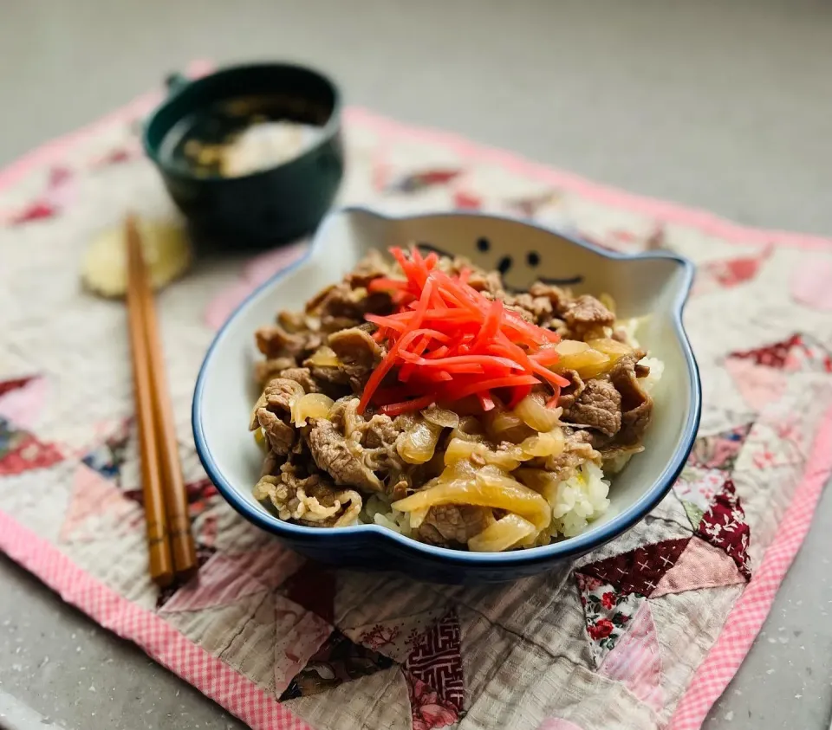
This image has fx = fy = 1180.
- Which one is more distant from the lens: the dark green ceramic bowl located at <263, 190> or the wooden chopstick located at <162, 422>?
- the dark green ceramic bowl
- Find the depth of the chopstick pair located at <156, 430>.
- 17.3 inches
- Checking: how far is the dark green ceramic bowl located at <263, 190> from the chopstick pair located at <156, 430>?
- 5.0 inches
